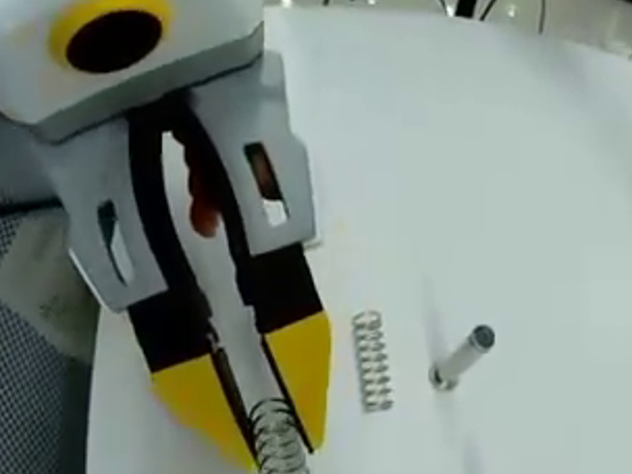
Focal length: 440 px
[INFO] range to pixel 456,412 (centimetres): 22
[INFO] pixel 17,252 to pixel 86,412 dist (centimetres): 11
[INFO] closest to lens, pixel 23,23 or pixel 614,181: pixel 23,23
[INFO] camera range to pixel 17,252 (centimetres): 21
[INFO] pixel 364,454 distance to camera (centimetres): 20
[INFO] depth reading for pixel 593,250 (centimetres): 29
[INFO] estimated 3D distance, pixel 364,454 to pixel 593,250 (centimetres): 23
